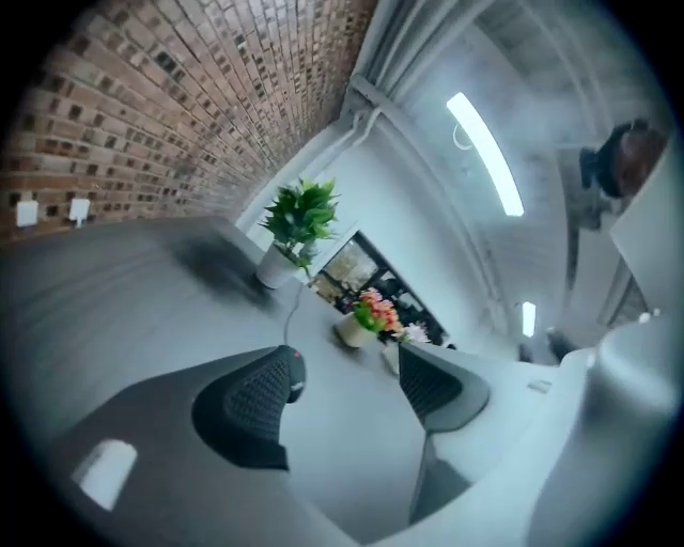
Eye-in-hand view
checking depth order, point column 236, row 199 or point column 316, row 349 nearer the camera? point column 316, row 349
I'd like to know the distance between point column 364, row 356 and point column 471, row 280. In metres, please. around 3.92 meters
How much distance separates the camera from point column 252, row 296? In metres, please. around 0.33 meters
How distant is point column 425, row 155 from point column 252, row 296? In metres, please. around 2.26 meters
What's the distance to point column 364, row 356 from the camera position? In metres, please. around 0.55 meters
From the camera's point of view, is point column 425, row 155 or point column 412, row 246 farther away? point column 412, row 246
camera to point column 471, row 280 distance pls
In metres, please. around 3.19 meters
